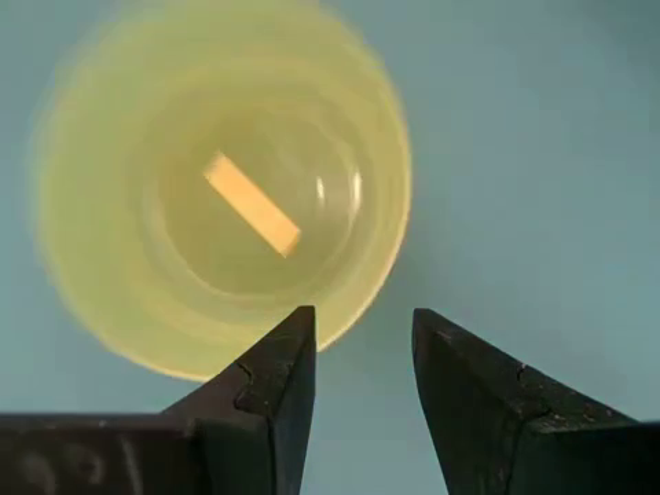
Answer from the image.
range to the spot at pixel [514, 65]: 17.0 centimeters
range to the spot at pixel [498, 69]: 17.1 centimeters
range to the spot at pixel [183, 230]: 18.1 centimeters
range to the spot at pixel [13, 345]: 21.6 centimeters
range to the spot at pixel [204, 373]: 14.7 centimeters
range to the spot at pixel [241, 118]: 17.5 centimeters
